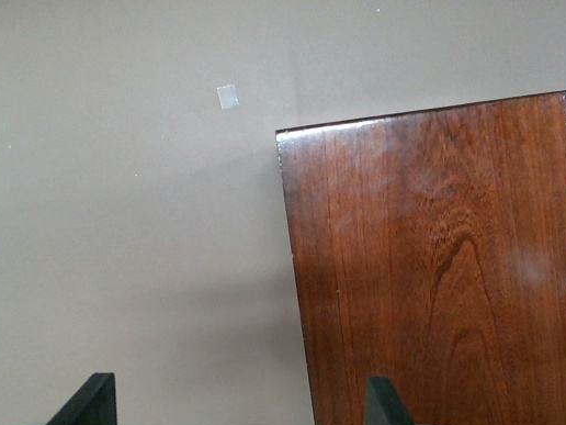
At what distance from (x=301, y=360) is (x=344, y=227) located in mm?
303

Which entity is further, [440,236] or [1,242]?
[1,242]

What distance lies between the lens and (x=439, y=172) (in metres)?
0.378

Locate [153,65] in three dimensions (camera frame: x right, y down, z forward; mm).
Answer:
(-176, -199, 573)

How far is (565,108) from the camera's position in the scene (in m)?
0.374

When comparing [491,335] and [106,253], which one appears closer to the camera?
[491,335]

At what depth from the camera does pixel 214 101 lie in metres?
0.578

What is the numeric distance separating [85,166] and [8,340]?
0.942 ft

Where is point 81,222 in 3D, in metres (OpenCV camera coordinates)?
(-0.286, 0.014, 0.592)

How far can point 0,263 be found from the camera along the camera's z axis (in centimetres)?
59.6

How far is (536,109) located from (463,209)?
10.5 cm

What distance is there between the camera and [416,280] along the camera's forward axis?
1.270ft

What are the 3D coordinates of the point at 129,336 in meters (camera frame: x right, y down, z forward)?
(-0.224, 0.181, 0.606)

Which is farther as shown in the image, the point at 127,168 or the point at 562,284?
the point at 127,168

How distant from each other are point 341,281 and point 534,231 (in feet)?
0.582

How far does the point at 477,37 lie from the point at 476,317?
15.06 inches

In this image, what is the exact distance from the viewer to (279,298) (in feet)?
1.975

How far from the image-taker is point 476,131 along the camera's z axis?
0.375 m

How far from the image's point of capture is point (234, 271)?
1.965 ft

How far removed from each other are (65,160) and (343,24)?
42.3cm

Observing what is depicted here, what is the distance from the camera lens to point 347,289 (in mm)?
388
